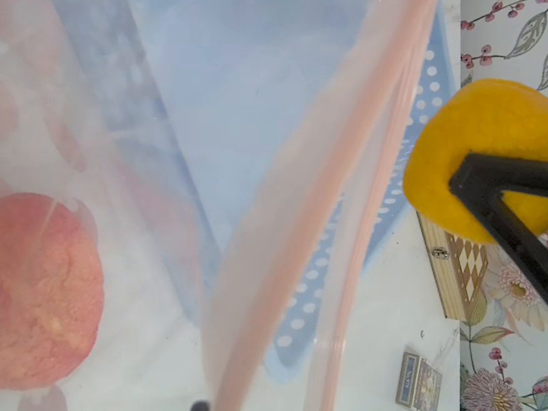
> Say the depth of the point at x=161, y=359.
26.6cm.
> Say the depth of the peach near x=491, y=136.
16.0cm.
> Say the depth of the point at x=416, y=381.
54.5cm.
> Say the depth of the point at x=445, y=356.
67.1cm.
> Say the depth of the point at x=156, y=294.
26.1cm.
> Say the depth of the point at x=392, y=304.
53.5cm.
